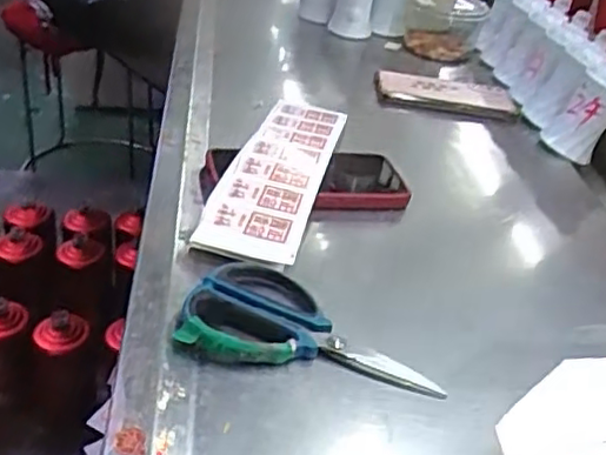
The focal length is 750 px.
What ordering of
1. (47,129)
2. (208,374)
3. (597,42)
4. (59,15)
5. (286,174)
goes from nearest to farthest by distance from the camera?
1. (208,374)
2. (286,174)
3. (597,42)
4. (59,15)
5. (47,129)

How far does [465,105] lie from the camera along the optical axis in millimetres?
911

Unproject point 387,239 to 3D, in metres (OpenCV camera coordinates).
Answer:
(0.134, 0.019, 1.194)

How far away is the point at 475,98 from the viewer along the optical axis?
923 millimetres

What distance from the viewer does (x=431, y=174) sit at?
3.432 feet

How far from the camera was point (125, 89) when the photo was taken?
2020 millimetres

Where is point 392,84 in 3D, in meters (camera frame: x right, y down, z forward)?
(0.111, -0.179, 0.940)

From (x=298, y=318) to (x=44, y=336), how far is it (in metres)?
0.68

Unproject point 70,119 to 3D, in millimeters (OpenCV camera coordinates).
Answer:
(-673, -312, 2186)

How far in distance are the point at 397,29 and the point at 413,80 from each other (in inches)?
9.96

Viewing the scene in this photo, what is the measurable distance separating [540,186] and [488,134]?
0.348ft

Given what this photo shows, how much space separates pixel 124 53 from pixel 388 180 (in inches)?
40.02

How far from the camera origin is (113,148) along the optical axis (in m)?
2.19

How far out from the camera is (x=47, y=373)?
111.6cm

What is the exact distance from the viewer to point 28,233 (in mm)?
1259

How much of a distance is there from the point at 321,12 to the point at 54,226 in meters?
0.58

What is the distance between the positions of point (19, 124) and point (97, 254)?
85.2cm

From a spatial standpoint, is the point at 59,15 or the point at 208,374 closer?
the point at 208,374

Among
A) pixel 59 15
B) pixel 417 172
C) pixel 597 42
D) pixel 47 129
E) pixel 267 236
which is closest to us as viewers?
pixel 267 236

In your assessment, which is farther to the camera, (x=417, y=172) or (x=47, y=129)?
(x=47, y=129)

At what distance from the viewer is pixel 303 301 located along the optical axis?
0.51m

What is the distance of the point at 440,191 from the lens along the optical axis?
1.09 meters

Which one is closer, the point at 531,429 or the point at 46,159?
the point at 531,429
